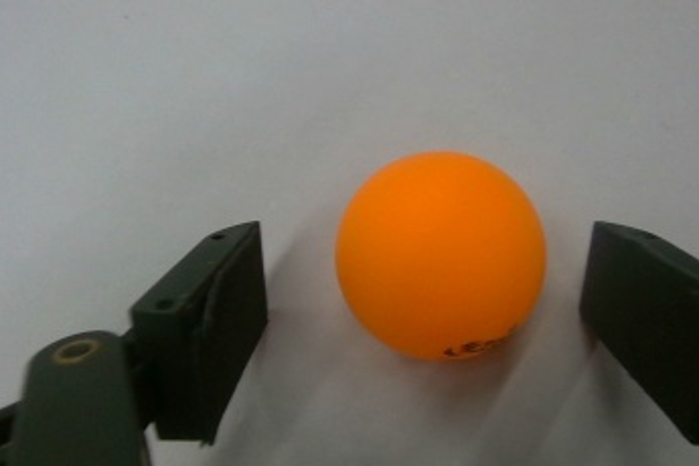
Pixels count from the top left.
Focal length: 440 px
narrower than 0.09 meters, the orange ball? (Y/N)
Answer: Y
